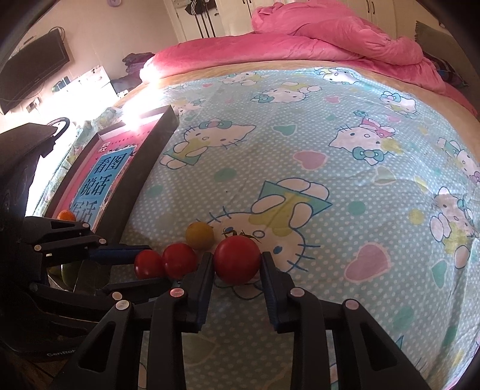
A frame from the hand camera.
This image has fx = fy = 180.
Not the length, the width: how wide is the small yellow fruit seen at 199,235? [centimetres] approx. 2.3 centimetres
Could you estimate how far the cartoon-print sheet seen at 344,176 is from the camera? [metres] approx. 0.153 metres
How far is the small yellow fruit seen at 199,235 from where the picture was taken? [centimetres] approx. 13.7 centimetres
